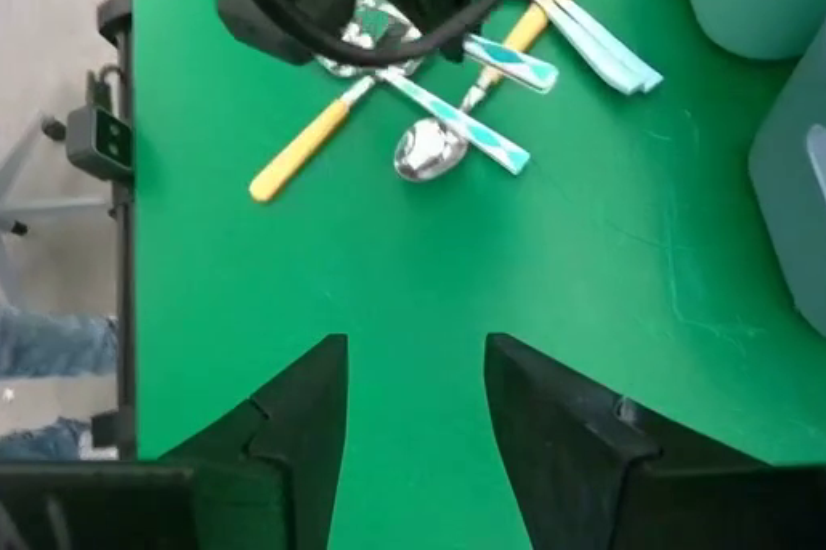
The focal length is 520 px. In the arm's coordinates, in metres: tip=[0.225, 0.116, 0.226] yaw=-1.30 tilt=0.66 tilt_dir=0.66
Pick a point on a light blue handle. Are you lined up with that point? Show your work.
Light blue handle: at (528, 69)
Spot straight below the gripper: (489, 382)
Error right in the image ≈ 0.033 m
Error up in the image ≈ 0.145 m
Image right, in the arm's axes = (cos(yaw), sin(yaw)) = (cos(-1.30), sin(-1.30)) = (0.267, -0.964)
Image up, in the arm's axes = (-sin(yaw), cos(yaw)) = (0.964, 0.267)
Move = error right × image right + error up × image up = 0.033 × (0.267, -0.964) + 0.145 × (0.964, 0.267) = (0.149, 0.007) m
Goal = tip + move = (0.225, 0.116) + (0.149, 0.007) = (0.374, 0.123) m
Distance to move = √(0.149² + 0.007²) = 0.149 m
Lined up (within 0.02 m)? 0.149 ≥ 0.02, so no
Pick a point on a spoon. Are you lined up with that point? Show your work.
Spoon: at (432, 148)
Spot straight below the gripper: (489, 382)
Error right in the image ≈ -0.029 m
Error up in the image ≈ 0.153 m
Image right, in the arm's axes = (cos(yaw), sin(yaw)) = (cos(-1.30), sin(-1.30)) = (0.267, -0.964)
Image up, in the arm's axes = (-sin(yaw), cos(yaw)) = (0.964, 0.267)
Move = error right × image right + error up × image up = -0.029 × (0.267, -0.964) + 0.153 × (0.964, 0.267) = (0.140, 0.069) m
Goal = tip + move = (0.225, 0.116) + (0.140, 0.069) = (0.365, 0.185) m
Distance to move = √(0.140² + 0.069²) = 0.156 m
Lined up (within 0.02 m)? 0.156 ≥ 0.02, so no
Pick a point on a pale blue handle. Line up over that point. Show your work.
Pale blue handle: at (493, 143)
Spot straight below the gripper: (489, 382)
Error right in the image ≈ 0.011 m
Error up in the image ≈ 0.157 m
Image right, in the arm's axes = (cos(yaw), sin(yaw)) = (cos(-1.30), sin(-1.30)) = (0.267, -0.964)
Image up, in the arm's axes = (-sin(yaw), cos(yaw)) = (0.964, 0.267)
Move = error right × image right + error up × image up = 0.011 × (0.267, -0.964) + 0.157 × (0.964, 0.267) = (0.154, 0.031) m
Goal = tip + move = (0.225, 0.116) + (0.154, 0.031) = (0.379, 0.147) m
Distance to move = √(0.154² + 0.031²) = 0.157 m
Lined up to begin with (within 0.02 m)? 0.157 ≥ 0.02, so no
